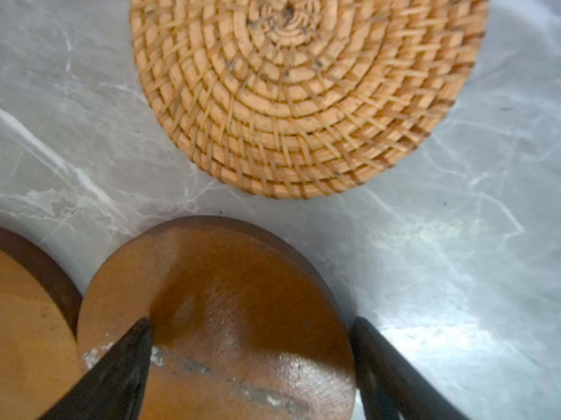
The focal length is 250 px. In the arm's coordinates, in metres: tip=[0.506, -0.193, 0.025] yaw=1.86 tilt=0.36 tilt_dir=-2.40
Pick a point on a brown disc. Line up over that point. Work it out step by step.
Brown disc: at (231, 272)
Spot straight below the gripper: (249, 335)
Gap right in the picture: about -0.005 m
Gap up in the picture: about 0.025 m
Picture right, in the arm's axes = (cos(yaw), sin(yaw)) = (cos(1.86), sin(1.86)) = (-0.285, 0.958)
Picture up, in the arm's axes = (-sin(yaw), cos(yaw)) = (-0.958, -0.285)
Move = gap right * picture right + gap up * picture up = -0.005 * (-0.285, 0.958) + 0.025 * (-0.958, -0.285) = (-0.023, -0.012) m
New position = tip + move = (0.506, -0.193) + (-0.023, -0.012) = (0.483, -0.205) m
Distance to move = sqrt((-0.023)^2 + (-0.012)^2) = 0.026 m
Lined up to begin with (within 0.02 m)? 0.026 >= 0.02, so no
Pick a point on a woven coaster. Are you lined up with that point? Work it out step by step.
Woven coaster: at (306, 77)
Spot straight below the gripper: (249, 335)
Gap right in the picture: about 0.019 m
Gap up in the picture: about 0.084 m
Picture right, in the arm's axes = (cos(yaw), sin(yaw)) = (cos(1.86), sin(1.86)) = (-0.285, 0.958)
Picture up, in the arm's axes = (-sin(yaw), cos(yaw)) = (-0.958, -0.285)
Move = gap right * picture right + gap up * picture up = 0.019 * (-0.285, 0.958) + 0.084 * (-0.958, -0.285) = (-0.086, -0.006) m
New position = tip + move = (0.506, -0.193) + (-0.086, -0.006) = (0.420, -0.199) m
Distance to move = sqrt((-0.086)^2 + (-0.006)^2) = 0.086 m
Lined up (within 0.02 m)? 0.086 >= 0.02, so no
